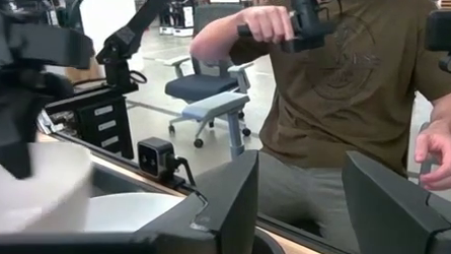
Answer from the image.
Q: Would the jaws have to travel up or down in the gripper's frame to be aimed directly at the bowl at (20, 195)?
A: Down.
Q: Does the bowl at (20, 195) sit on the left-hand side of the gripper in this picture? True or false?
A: True.
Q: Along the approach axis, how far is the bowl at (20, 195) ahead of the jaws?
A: Approx. 14.3 cm.
